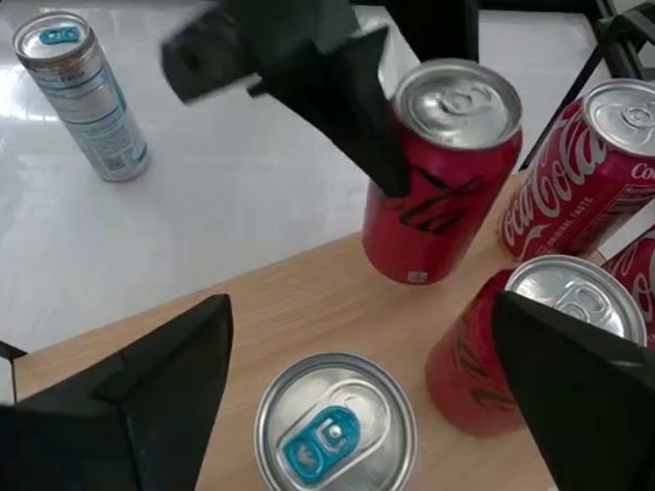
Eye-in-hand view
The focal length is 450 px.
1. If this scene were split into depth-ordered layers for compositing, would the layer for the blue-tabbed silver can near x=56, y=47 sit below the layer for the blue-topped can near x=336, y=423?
Yes.
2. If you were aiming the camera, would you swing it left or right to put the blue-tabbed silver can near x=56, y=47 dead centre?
Left.
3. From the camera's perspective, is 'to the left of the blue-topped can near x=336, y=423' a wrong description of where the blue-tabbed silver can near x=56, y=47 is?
No.
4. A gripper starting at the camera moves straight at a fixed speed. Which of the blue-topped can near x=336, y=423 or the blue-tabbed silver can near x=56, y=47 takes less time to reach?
The blue-topped can.
